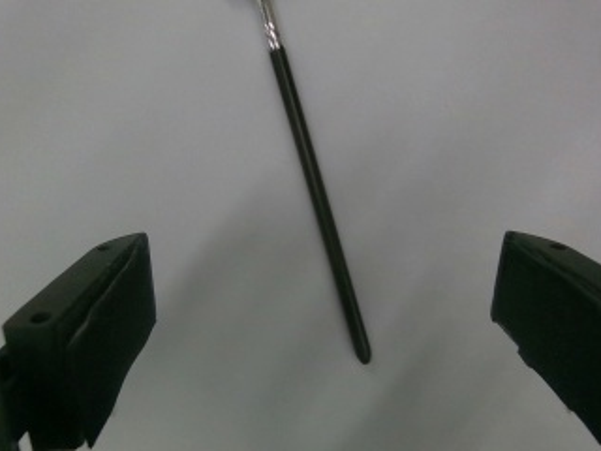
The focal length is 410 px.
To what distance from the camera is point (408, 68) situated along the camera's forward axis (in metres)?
0.150

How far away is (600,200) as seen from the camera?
0.516 feet

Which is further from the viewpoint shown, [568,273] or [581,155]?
[581,155]

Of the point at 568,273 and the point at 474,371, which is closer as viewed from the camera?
the point at 568,273

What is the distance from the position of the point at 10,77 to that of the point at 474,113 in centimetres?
16.5

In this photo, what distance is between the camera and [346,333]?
0.486ft

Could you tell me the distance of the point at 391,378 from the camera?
5.90 inches

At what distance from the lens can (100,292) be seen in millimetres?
70

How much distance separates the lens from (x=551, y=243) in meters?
0.088

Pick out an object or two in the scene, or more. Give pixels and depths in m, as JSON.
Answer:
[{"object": "handle", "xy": [316, 192], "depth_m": 0.145}]

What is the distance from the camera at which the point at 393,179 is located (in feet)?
0.490

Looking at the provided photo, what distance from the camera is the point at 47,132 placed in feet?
0.450

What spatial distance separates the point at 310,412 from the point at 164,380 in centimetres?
5.4

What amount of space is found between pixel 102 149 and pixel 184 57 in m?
0.043

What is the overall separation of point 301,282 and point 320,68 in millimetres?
77

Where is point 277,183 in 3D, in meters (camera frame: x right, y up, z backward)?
(-0.009, 0.015, -0.145)

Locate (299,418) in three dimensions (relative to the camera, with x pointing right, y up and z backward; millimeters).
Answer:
(0, -69, -147)
